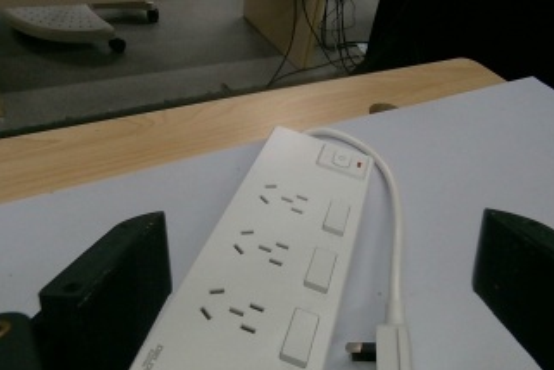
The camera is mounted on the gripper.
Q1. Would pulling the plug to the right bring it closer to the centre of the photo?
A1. no

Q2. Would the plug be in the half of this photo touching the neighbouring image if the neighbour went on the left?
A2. no

